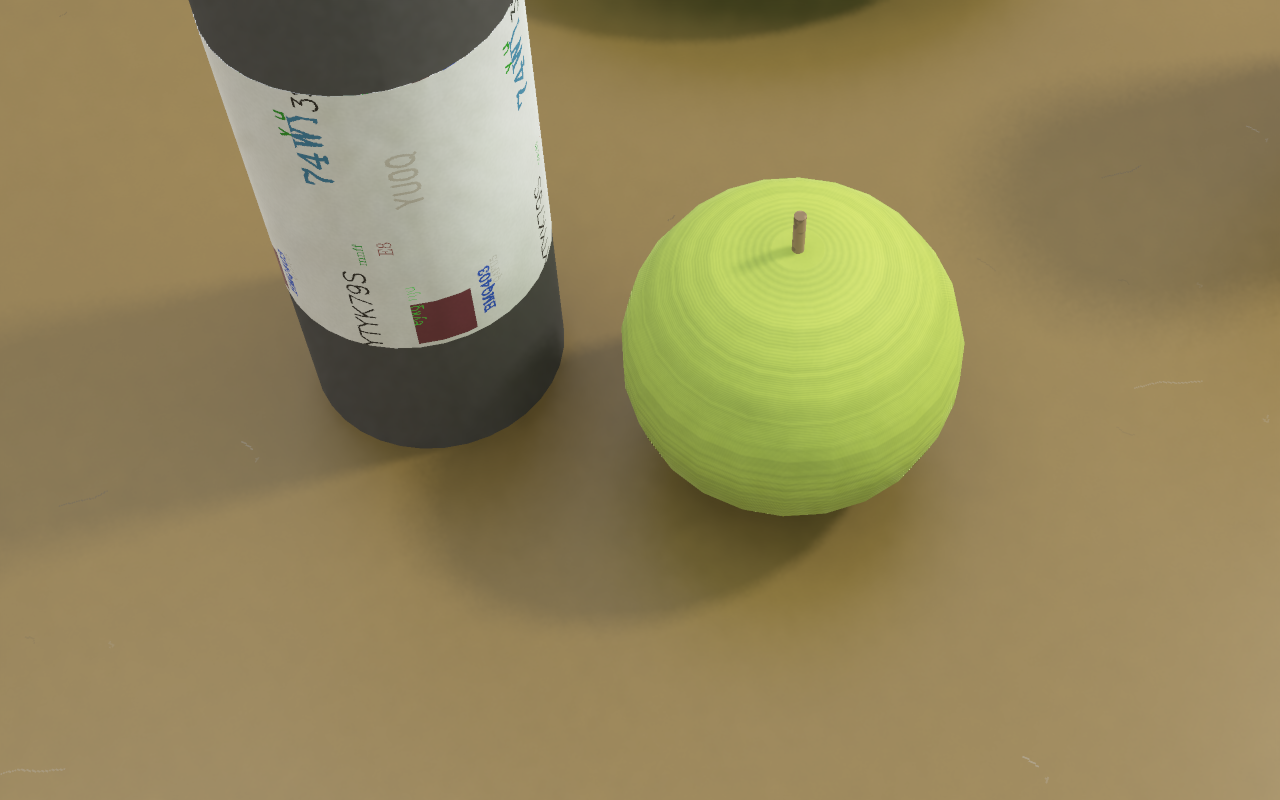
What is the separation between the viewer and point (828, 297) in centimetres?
32.1

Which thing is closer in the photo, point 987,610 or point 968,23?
point 987,610

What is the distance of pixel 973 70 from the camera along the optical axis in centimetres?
44.3

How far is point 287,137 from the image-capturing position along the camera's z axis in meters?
0.299

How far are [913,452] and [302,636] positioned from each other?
136 mm

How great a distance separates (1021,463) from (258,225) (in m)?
0.198

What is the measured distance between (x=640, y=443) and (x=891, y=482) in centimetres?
6.4

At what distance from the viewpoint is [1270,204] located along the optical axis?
41.4cm

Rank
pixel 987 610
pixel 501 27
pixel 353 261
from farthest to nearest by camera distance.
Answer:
pixel 987 610
pixel 353 261
pixel 501 27

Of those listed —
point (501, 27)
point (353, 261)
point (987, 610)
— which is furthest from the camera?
point (987, 610)

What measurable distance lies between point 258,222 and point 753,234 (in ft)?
0.497

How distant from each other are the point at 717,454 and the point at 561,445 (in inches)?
2.39

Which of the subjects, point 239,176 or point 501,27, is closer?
point 501,27

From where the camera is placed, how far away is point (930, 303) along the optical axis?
33.1 centimetres

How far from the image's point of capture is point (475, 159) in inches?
12.28

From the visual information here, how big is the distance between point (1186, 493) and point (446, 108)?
18.7 cm

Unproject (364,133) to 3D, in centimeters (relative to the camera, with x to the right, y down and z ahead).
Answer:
(-4.9, -4.7, 29.5)

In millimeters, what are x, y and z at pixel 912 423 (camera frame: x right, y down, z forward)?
(54, 5, 330)

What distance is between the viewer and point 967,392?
0.386 meters

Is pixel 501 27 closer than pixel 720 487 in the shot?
Yes

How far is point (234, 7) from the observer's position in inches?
10.83

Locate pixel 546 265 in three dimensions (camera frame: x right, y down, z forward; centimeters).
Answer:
(-2.0, -2.9, 36.2)

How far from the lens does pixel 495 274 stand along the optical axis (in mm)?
341
